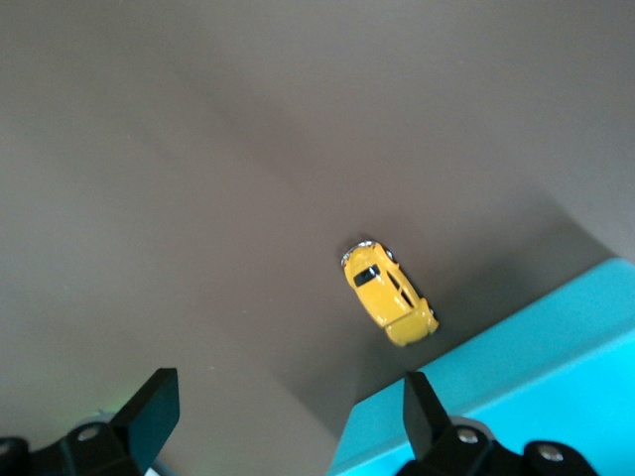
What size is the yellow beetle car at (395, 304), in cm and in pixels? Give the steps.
True size ≈ 10.8 cm
Opposite edges: (353, 247), (421, 338)
Apparent size = √((421 − 353)² + (338 − 247)²) = 114 px
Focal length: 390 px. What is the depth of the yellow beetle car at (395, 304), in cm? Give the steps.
Distance = focal length × true size / apparent size = 390 × 10.8 / 114 = 36.9 cm
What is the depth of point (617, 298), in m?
0.264
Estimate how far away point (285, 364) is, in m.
0.423
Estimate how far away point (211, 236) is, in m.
0.393
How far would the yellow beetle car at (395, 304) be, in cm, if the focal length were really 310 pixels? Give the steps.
Distance = focal length × true size / apparent size = 310 × 10.8 / 114 = 29.4 cm
